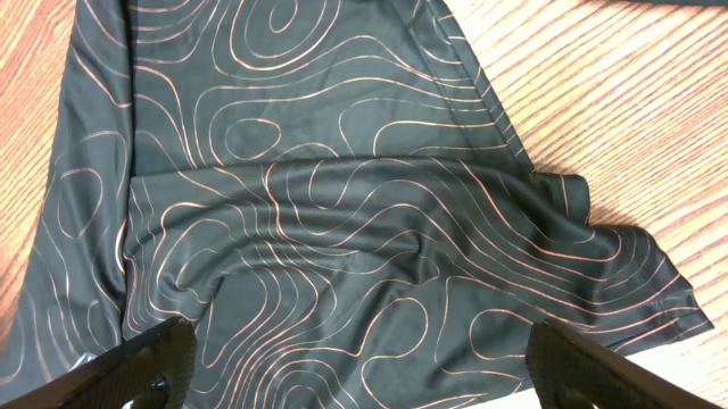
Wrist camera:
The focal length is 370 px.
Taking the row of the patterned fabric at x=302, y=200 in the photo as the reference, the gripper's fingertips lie below it.
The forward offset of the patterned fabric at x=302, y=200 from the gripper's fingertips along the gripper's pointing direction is 17.0 centimetres.
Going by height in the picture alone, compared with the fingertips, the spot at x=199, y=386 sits lower.
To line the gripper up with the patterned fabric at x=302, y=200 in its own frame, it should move 4.3 centimetres to the left and 3.7 centimetres down.
